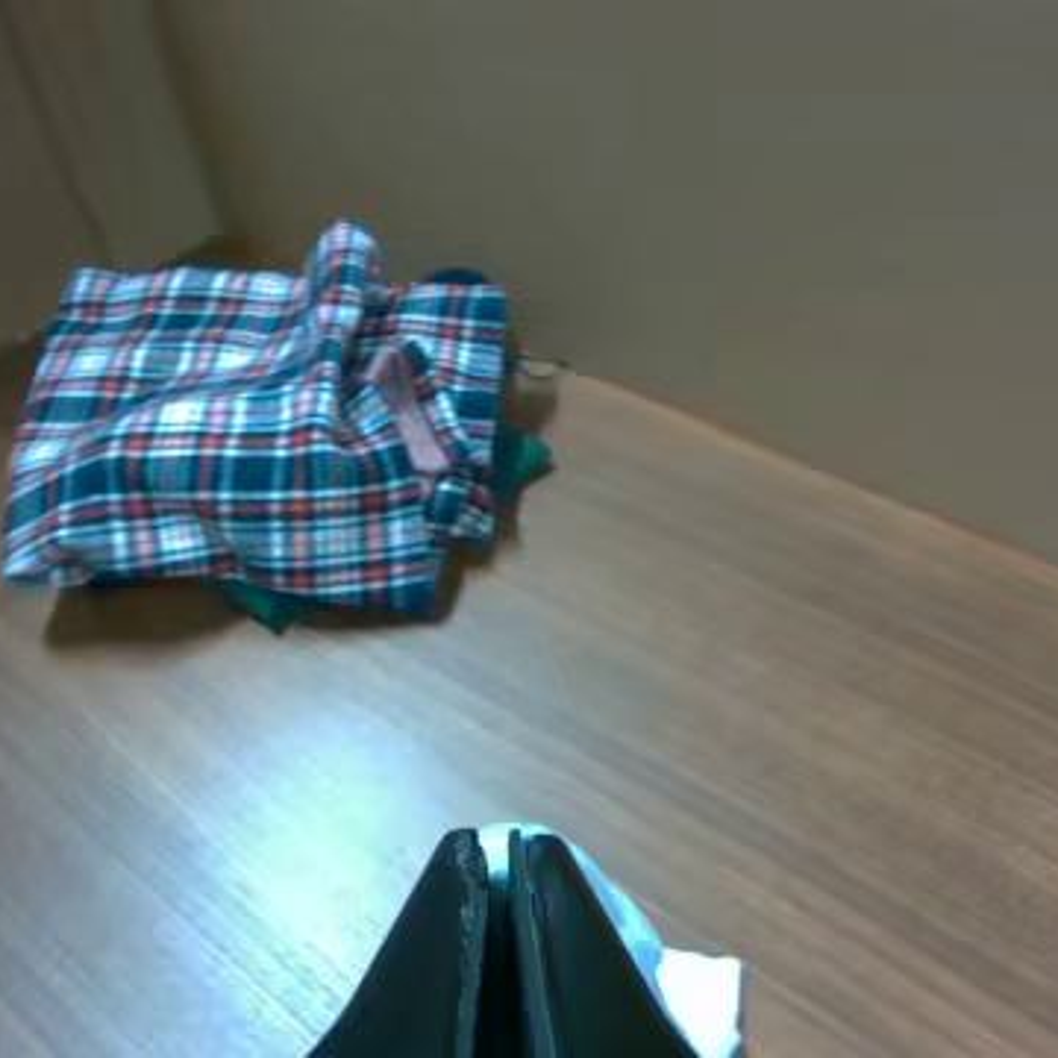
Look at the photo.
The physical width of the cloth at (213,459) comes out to 0.271 m.
